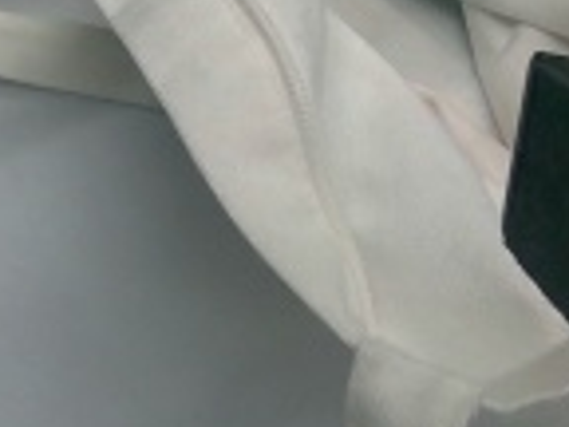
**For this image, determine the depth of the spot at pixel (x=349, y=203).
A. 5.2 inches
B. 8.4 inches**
B

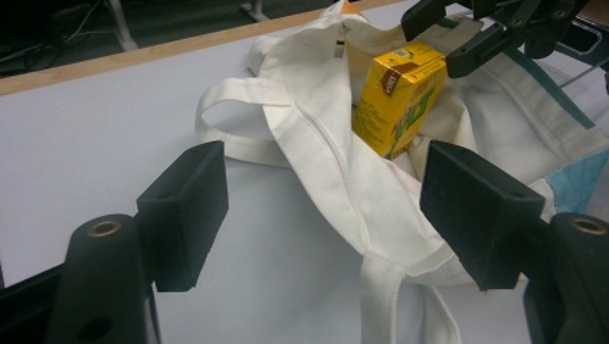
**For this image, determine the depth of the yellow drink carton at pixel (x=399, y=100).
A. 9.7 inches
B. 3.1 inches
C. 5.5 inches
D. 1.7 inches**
A

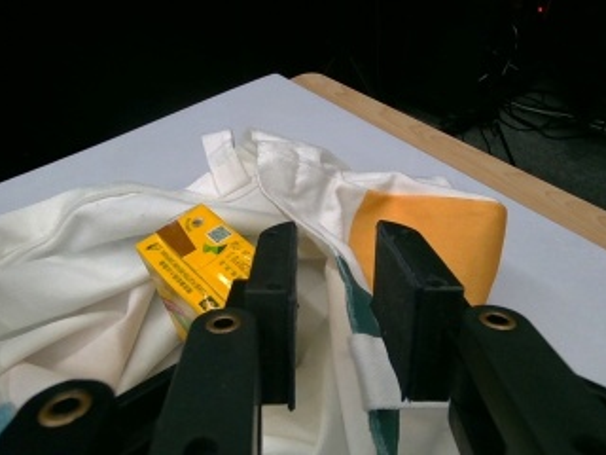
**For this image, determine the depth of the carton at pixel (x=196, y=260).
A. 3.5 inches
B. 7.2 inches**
B

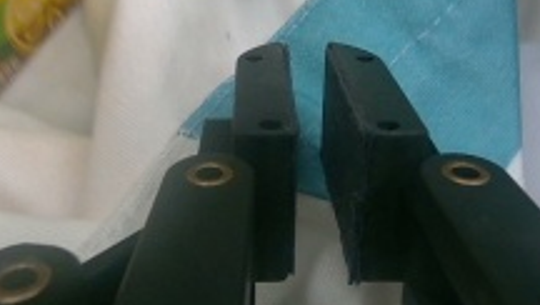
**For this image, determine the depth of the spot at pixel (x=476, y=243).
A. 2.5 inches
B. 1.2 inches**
A

